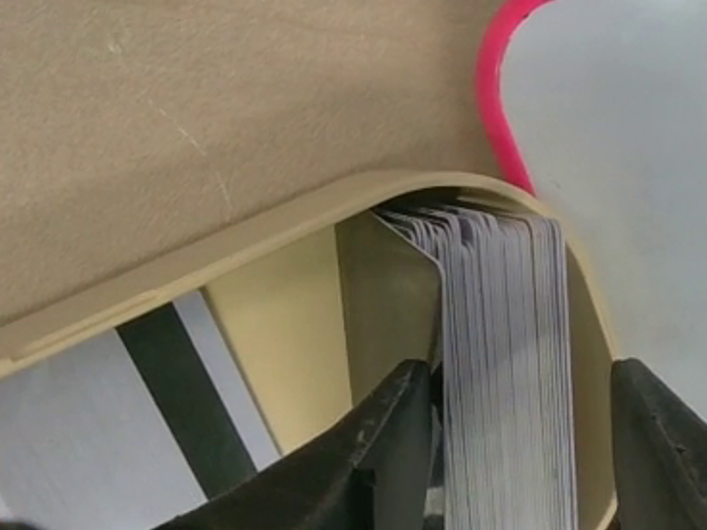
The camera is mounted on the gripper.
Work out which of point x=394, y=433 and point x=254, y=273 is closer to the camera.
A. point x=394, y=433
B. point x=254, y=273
A
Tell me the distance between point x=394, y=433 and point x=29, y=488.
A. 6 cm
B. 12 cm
B
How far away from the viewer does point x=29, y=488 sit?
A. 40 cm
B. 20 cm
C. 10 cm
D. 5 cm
B
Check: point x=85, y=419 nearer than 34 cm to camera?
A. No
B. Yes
B
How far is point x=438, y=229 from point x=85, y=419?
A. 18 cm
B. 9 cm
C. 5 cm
B
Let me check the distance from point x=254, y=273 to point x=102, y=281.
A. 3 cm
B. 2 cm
A
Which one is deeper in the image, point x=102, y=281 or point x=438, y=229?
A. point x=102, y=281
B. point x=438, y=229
A
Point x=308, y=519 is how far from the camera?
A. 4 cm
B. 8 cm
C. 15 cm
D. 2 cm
B
